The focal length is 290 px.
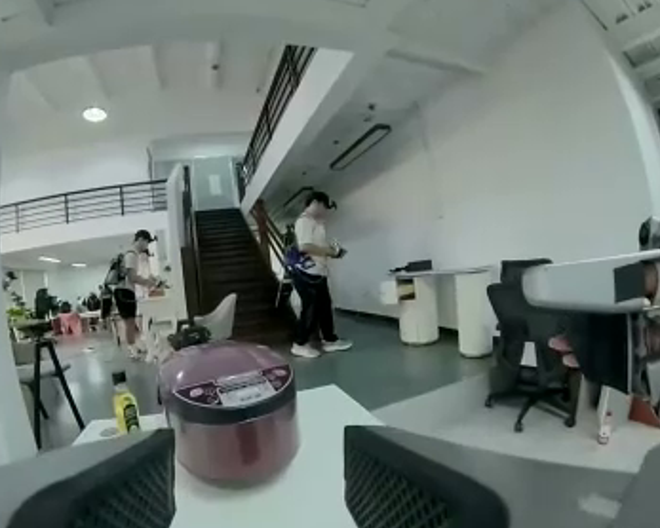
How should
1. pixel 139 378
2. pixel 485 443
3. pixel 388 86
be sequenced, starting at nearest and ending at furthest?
pixel 485 443, pixel 139 378, pixel 388 86

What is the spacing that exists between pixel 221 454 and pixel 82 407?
2.38 m

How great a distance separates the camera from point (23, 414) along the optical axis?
0.81 m

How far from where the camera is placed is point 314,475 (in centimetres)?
46.2

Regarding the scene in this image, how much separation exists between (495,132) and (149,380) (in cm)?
395.3

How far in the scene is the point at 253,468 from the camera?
382 millimetres

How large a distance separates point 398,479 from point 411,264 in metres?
2.97

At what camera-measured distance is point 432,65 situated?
2.40 metres

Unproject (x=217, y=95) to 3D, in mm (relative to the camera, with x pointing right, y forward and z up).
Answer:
(-2348, 5734, 3913)

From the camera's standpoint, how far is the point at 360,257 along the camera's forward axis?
4.66 metres

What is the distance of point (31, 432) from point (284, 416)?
1651 mm

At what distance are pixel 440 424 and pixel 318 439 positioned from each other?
1644 mm

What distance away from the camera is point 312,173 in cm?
488.3

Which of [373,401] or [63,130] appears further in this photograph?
[63,130]

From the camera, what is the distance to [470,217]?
2775mm

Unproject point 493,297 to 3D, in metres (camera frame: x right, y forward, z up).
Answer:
(1.058, 1.813, -0.196)

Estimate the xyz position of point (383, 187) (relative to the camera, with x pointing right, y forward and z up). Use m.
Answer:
(0.734, 3.949, 1.037)

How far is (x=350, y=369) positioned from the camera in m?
2.39

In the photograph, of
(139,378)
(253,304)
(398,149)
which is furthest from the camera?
(253,304)

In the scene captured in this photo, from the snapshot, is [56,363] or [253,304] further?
[253,304]

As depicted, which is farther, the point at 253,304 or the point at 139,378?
the point at 253,304

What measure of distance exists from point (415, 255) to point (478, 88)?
189.9cm

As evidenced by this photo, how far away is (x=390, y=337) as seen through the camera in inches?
134.49
